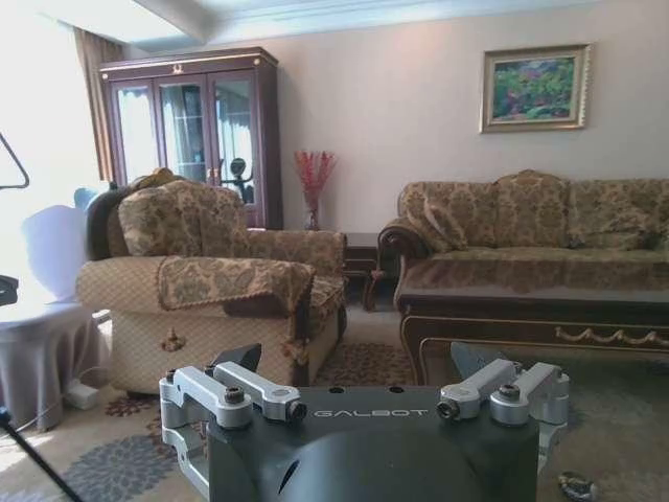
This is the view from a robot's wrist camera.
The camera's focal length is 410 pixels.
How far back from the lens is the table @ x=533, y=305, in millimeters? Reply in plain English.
Relative to the camera, the table @ x=533, y=305 sits at a depth of 1595 millimeters.
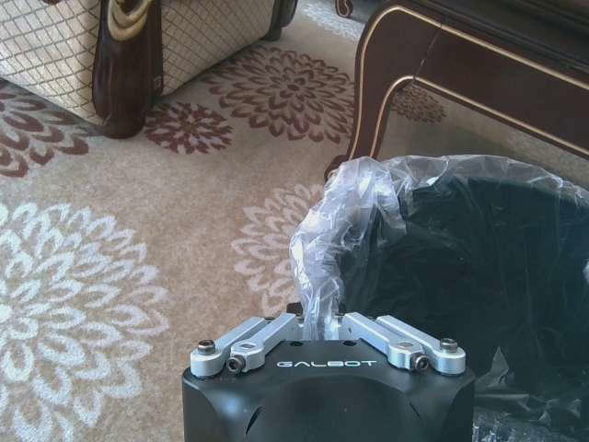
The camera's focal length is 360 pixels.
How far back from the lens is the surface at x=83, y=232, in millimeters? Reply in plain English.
Relative to the camera, the surface at x=83, y=232 sits at a depth of 635 millimeters.
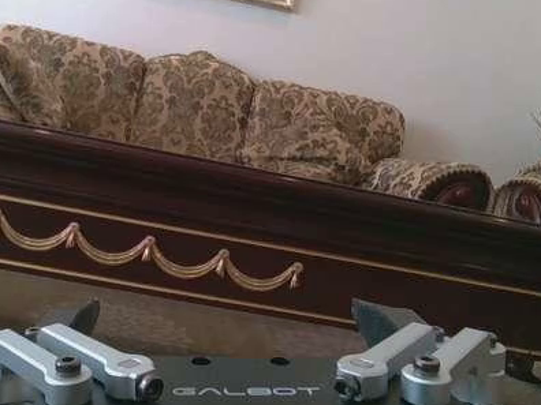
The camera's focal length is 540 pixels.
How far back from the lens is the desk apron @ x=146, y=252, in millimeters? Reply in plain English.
Relative to the camera, the desk apron @ x=146, y=252 sits at a depth of 750 millimeters.
